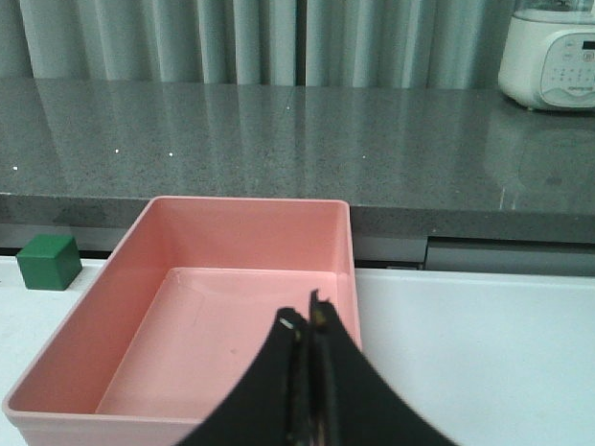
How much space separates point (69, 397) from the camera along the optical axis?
38.2 cm

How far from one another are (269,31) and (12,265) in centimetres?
77.0

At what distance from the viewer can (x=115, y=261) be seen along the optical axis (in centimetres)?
46.5

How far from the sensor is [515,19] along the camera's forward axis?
0.923 m

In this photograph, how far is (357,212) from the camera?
1.941 feet

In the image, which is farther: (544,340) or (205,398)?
(544,340)

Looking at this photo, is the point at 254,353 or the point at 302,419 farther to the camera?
the point at 254,353

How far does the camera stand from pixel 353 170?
2.245 ft

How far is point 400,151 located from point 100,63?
2.708ft

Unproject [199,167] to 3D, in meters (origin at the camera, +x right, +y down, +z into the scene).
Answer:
(-0.143, -0.081, 0.688)

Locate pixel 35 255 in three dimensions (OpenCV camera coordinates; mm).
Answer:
(-308, 38, 562)

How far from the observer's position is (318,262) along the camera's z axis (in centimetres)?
60.6

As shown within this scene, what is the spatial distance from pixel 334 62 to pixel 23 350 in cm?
90.5

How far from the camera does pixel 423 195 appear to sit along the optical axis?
61.2cm

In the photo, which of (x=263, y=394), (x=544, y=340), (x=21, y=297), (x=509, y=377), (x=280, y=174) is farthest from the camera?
(x=280, y=174)

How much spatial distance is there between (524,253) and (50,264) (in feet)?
1.929

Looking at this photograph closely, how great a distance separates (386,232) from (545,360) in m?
0.221

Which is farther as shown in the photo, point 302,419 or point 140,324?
point 140,324

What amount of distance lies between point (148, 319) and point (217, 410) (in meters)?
0.487

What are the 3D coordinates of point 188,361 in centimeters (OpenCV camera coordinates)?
(-10.9, 13.7, 47.6)

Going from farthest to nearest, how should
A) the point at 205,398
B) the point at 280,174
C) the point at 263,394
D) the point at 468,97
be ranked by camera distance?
1. the point at 468,97
2. the point at 280,174
3. the point at 205,398
4. the point at 263,394

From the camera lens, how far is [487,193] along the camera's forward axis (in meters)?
0.620

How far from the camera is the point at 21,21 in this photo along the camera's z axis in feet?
3.801
